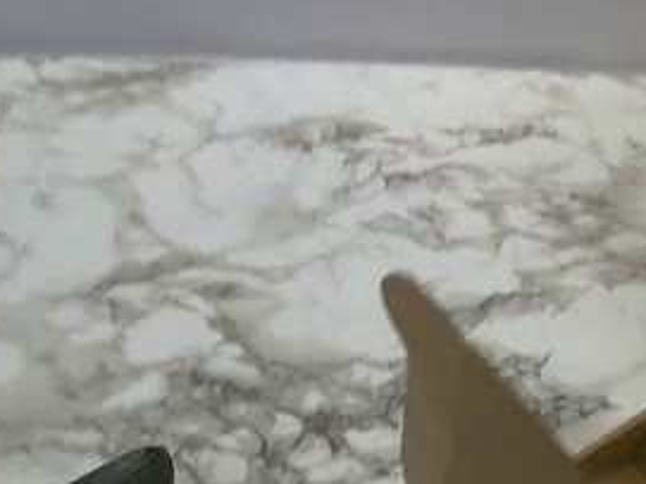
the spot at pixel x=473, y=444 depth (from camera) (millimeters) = 310
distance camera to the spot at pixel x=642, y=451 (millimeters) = 526
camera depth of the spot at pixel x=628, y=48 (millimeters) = 812
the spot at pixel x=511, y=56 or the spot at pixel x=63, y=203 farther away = spot at pixel x=511, y=56
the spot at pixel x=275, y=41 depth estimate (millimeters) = 766
